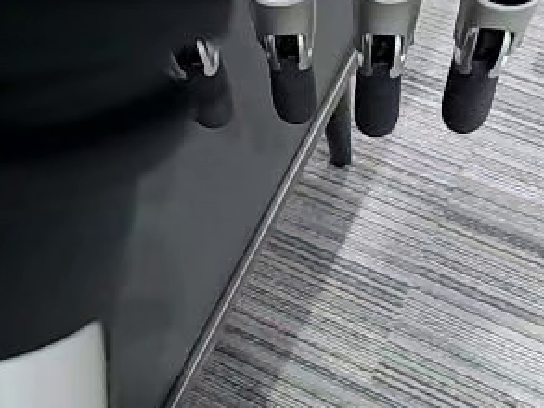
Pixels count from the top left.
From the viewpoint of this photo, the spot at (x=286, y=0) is 5.6 inches away.
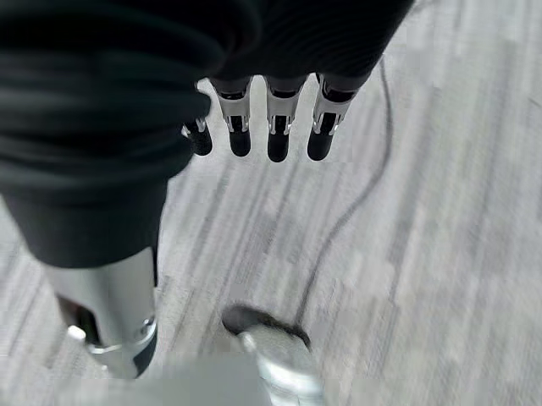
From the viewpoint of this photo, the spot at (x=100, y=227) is 2.3 inches away.
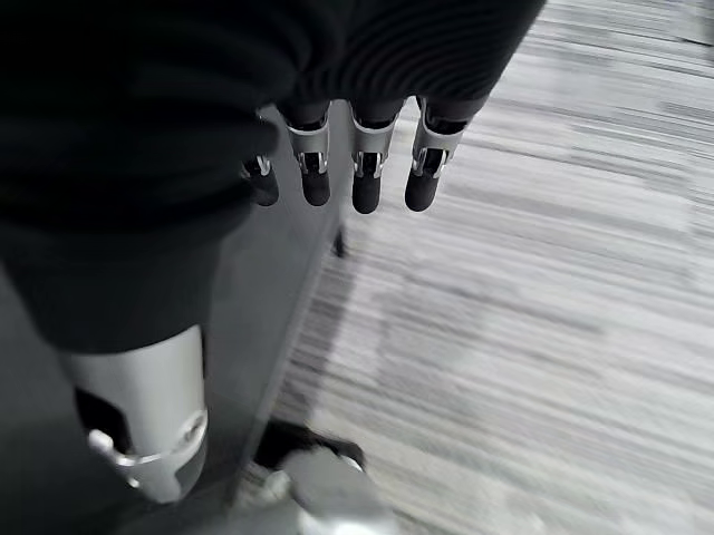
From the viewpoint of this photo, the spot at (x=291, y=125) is 5.4 inches away.
